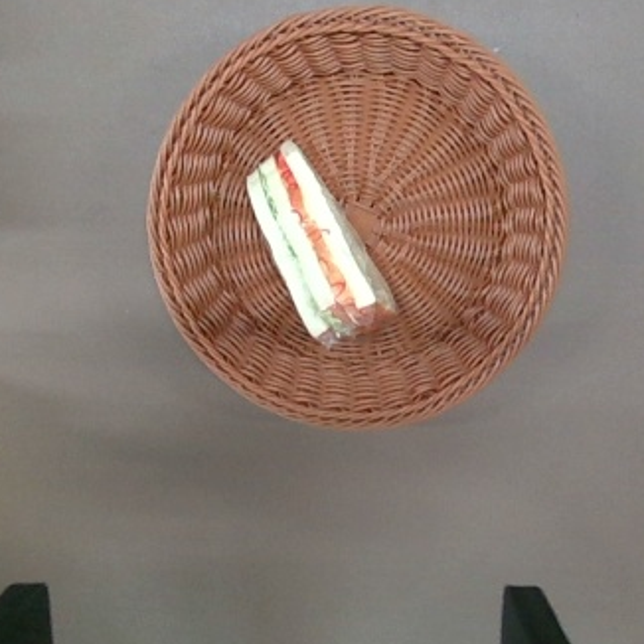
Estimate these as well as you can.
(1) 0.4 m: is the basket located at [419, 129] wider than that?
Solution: Nope
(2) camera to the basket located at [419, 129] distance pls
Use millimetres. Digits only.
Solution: 560
